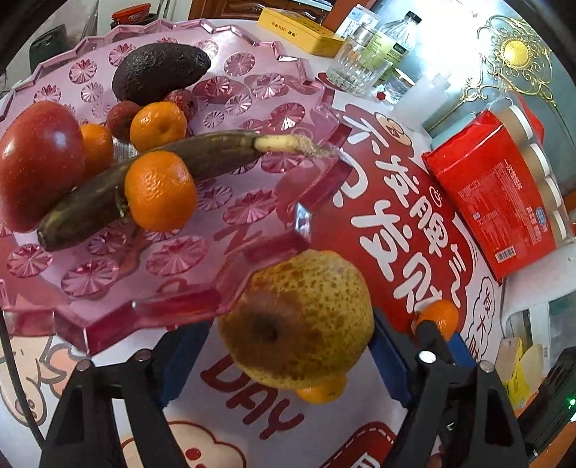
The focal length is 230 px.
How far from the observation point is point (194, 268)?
0.08 m

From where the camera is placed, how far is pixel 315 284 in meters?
0.08

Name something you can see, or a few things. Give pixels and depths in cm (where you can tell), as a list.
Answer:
- blackened banana (215, 155): 11.5 cm
- red apple (33, 167)
- dark avocado (157, 69): 11.7 cm
- pink faceted tray (269, 84): 16.2 cm
- speckled yellow-brown pear (299, 320): 7.7 cm

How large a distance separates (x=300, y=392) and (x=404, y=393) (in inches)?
2.59

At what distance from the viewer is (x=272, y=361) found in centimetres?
7.7

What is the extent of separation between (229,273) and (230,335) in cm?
3.3

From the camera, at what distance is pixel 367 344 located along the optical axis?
87mm

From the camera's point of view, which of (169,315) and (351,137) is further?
(351,137)

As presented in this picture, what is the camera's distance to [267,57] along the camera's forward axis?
6.29 inches

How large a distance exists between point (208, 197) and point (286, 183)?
0.162 ft

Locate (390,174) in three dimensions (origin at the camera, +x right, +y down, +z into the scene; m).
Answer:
(0.124, -0.073, 0.254)

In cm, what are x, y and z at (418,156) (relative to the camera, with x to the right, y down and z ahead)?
(21.1, -12.9, 31.7)

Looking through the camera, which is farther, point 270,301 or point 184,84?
point 184,84

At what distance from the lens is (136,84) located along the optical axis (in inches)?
4.56

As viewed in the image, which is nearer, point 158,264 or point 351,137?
point 158,264

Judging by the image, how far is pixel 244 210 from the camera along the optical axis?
0.357ft

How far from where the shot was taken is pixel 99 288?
0.207ft

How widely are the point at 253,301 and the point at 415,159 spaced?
34.2cm
